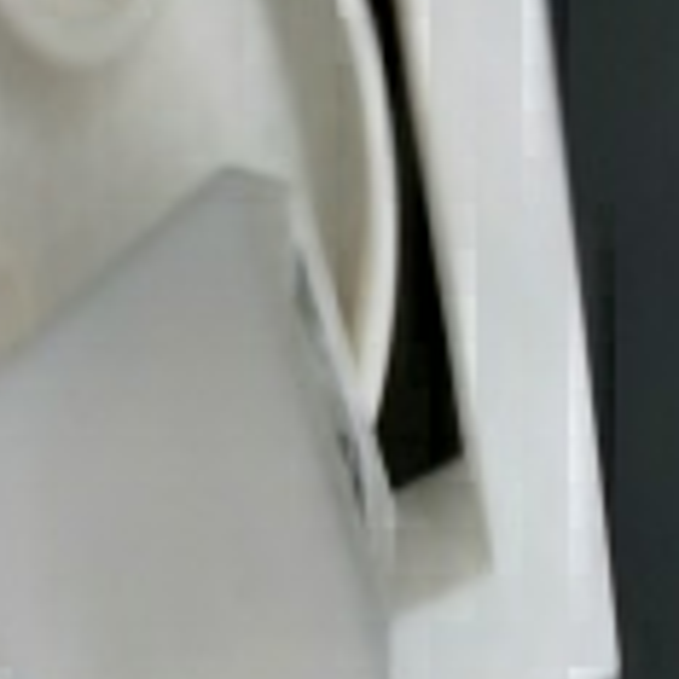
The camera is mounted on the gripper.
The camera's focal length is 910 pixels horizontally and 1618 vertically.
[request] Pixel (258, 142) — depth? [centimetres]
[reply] 17.2 centimetres
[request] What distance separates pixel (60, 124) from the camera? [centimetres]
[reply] 17.1 centimetres
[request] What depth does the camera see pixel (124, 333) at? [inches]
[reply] 3.6 inches
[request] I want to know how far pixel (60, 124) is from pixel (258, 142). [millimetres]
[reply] 36 millimetres
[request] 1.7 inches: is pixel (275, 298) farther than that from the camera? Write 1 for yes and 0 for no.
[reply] 1
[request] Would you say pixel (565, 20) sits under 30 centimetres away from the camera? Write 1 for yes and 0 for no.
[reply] 1
